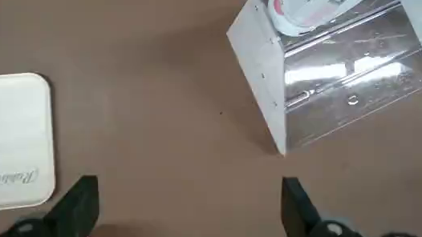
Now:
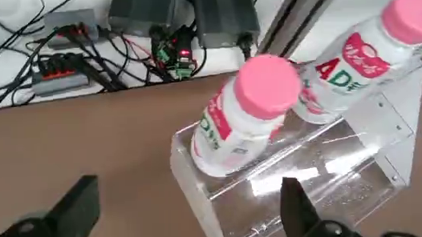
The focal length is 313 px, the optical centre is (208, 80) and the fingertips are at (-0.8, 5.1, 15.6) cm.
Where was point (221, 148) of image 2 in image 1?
out of view
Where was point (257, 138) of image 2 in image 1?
out of view
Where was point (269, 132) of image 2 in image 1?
out of view
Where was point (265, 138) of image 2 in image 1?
out of view
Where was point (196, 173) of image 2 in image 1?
[273, 29]
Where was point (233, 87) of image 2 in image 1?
out of view
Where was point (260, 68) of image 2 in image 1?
out of view
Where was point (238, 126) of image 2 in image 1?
out of view
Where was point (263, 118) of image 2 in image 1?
out of view
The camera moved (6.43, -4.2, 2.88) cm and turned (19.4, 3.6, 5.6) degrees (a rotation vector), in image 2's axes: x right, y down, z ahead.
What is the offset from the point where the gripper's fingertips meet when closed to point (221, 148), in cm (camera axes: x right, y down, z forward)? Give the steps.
Same point in image 1: out of view, so can't triangulate
Depth ≈ 25.1 cm
Right of the camera = (x − centre x) × depth / focal length = (221 − 208) × 25.1 / 313 = 1.0 cm
Down from the camera = (y − centre y) × depth / focal length = (148 − 80) × 25.1 / 313 = 5.5 cm
From the fingertips = (right, down, depth) − fingertips = (1.0, 5.5, 25.1) − (-0.8, 5.1, 15.6) = (1.8, 0.4, 9.5) cm
If I closed now, would that point be between the fingertips? no
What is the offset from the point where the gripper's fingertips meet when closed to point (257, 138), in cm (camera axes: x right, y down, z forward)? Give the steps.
Same point in image 1: out of view, so can't triangulate
Depth ≈ 22.3 cm
Right of the camera = (x − centre x) × depth / focal length = (257 − 208) × 22.3 / 313 = 3.5 cm
Down from the camera = (y − centre y) × depth / focal length = (138 − 80) × 22.3 / 313 = 4.1 cm
From the fingertips = (right, down, depth) − fingertips = (3.5, 4.1, 22.3) − (-0.8, 5.1, 15.6) = (4.3, -1.0, 6.7) cm
If I closed now, would that point be between the fingertips? no
